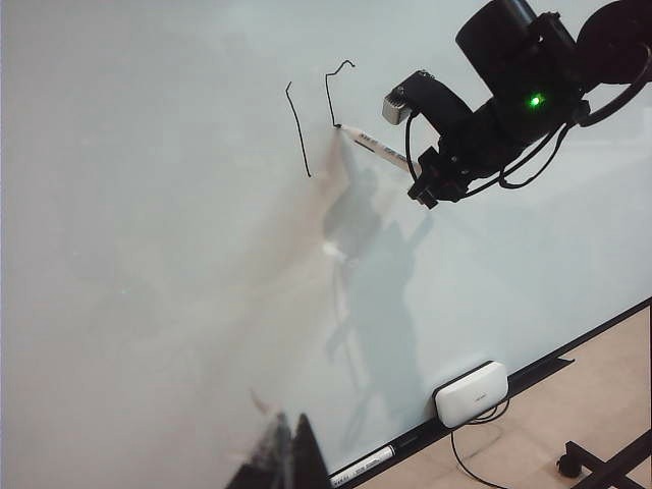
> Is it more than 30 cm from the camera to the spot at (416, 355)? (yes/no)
Yes
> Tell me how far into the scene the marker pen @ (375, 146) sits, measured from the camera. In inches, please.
22.8
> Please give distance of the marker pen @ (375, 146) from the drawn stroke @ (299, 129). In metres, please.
0.102
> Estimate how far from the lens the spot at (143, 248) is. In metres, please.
0.495
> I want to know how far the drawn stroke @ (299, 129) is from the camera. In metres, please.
0.539
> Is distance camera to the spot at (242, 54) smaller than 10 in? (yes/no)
No
